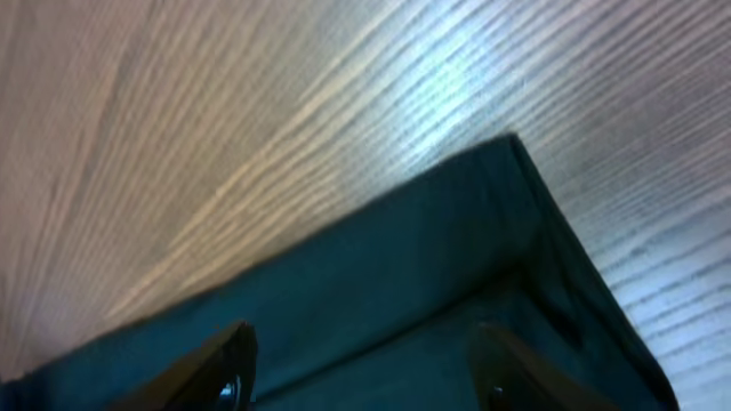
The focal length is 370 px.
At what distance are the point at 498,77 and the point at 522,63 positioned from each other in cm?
1.2

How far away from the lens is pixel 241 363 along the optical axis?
87 millimetres

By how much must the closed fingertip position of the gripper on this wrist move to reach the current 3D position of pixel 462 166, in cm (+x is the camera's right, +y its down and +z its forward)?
(5.4, -5.5, 10.3)

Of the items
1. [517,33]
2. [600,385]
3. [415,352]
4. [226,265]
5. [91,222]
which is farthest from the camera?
[91,222]

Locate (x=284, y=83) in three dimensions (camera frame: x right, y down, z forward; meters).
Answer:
(-0.047, -0.073, 0.224)

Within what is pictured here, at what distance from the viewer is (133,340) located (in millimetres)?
351

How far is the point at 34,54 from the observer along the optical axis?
0.979 ft

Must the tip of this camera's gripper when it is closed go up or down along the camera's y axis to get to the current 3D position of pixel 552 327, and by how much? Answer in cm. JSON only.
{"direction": "down", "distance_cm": 3.3}

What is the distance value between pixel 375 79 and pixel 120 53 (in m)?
0.20

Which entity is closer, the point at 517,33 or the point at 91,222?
the point at 517,33

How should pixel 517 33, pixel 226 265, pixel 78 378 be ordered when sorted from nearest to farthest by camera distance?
pixel 517 33, pixel 226 265, pixel 78 378

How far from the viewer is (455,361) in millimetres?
235

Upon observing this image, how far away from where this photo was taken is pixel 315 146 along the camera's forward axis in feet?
0.75

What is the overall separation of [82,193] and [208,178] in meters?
0.15

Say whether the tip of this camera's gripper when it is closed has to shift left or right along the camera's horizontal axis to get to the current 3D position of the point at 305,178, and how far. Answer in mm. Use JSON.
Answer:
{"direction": "left", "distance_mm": 36}

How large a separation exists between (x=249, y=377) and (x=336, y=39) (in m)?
0.18

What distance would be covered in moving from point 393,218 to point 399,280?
4.0cm

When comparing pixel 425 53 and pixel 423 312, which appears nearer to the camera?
pixel 425 53

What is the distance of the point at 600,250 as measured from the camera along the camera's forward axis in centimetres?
18.5

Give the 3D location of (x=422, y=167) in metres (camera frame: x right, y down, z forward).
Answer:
(0.033, -0.020, 0.207)

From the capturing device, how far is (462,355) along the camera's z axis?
9.14 inches

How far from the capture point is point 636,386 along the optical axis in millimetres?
195

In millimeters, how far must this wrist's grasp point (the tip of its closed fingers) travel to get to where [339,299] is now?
160

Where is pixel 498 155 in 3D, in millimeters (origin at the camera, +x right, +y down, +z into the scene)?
(70, -25, 190)

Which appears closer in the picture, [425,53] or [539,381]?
[539,381]

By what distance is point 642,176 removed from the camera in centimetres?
17.0

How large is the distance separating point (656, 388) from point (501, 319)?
0.267 ft
